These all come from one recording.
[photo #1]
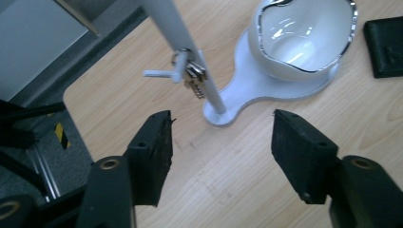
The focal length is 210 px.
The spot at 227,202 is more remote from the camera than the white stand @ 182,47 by 5.4 inches.
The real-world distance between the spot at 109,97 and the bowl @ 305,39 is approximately 15.1 inches.
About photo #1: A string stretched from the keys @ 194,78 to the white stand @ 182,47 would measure 1.2 inches.
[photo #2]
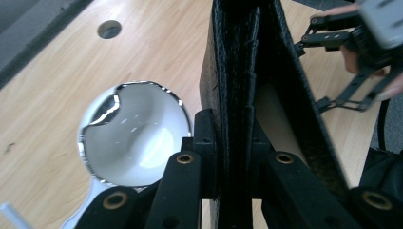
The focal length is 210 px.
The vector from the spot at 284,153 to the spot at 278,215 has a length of 0.9 inches.
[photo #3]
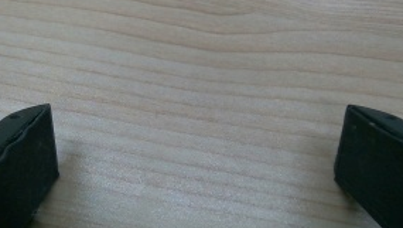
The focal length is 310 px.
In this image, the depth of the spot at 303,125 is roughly 4.3 inches.
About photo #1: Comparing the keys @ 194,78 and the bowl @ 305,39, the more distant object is the bowl.
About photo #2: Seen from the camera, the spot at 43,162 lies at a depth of 12.6 inches.
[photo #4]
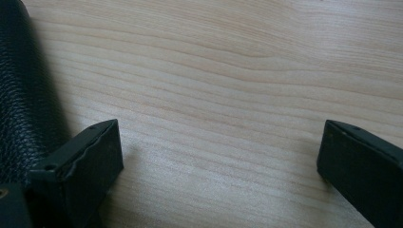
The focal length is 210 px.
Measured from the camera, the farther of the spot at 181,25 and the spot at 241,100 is the spot at 181,25.
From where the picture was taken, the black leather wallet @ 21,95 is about 3.8 inches away.
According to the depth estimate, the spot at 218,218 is 3.3 inches from the camera.
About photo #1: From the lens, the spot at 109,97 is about 16.8 inches away.
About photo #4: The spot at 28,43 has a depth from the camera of 4.5 inches.
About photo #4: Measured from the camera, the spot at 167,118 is 4.2 inches away.
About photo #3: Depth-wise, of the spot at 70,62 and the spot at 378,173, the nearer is the spot at 378,173.
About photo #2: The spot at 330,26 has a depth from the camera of 9.5 inches.
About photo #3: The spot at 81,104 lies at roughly 4.1 inches from the camera.
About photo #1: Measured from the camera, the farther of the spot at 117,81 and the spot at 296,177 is the spot at 117,81.
